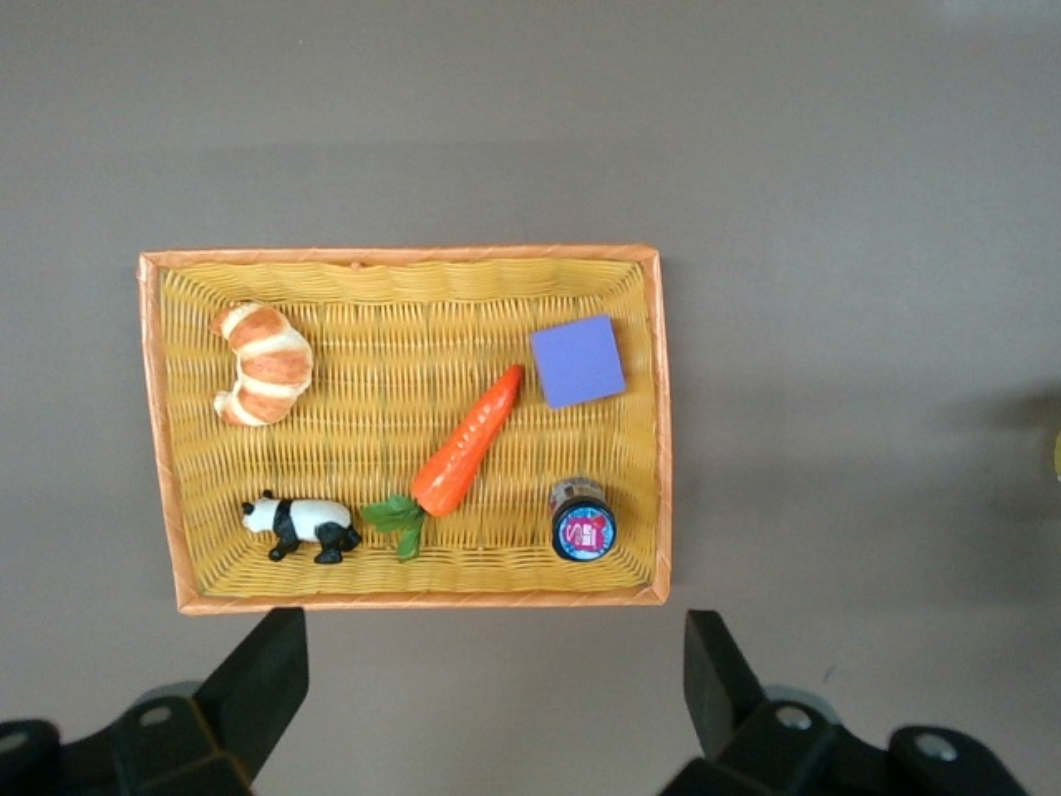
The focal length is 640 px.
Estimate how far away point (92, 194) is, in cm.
53.1
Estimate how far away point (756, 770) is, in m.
0.089
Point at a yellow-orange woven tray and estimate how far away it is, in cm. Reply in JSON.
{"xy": [415, 330], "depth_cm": 54.6}
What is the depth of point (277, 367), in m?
0.497
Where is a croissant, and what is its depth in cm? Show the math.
Location: (274, 355)
Edge pixels: (260, 305), (265, 422)
Span in pixels = √((265 − 260)² + (422 − 305)²) = 117 px
Actual span ≈ 9.3 cm
Depth = focal length × actual span / span in pixels = 640 × 9.3 / 117 = 50.9 cm
